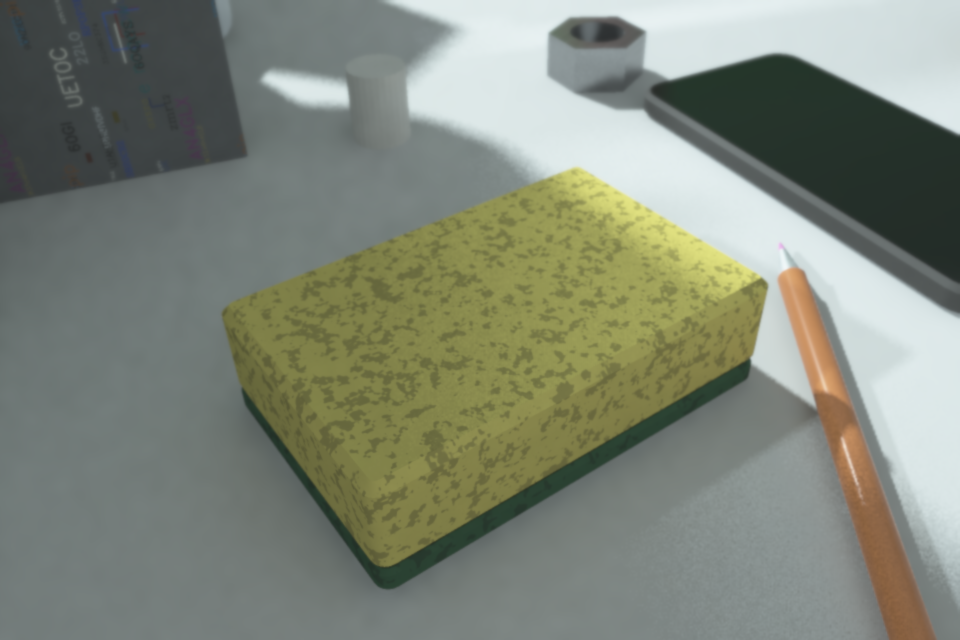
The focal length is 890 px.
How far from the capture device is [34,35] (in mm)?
255

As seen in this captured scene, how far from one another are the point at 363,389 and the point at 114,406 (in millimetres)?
75

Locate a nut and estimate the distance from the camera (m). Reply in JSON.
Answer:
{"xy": [595, 58], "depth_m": 0.324}

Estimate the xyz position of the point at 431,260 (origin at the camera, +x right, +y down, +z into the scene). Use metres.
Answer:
(-0.011, -0.013, 0.200)

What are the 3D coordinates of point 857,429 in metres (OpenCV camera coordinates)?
(0.079, 0.023, 0.187)

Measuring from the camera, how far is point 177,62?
27.3cm

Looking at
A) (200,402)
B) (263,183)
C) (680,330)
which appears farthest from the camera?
(263,183)

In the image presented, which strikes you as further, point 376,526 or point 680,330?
point 680,330

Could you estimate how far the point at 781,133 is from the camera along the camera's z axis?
11.29 inches

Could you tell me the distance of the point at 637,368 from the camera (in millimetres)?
177

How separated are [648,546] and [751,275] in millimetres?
63

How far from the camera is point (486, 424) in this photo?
0.16m

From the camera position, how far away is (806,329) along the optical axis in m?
0.21

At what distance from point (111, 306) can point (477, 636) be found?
0.14 metres

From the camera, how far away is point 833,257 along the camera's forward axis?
0.25m

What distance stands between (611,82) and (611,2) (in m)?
0.10

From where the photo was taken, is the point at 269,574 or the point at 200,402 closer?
the point at 269,574

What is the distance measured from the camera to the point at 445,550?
0.17 metres
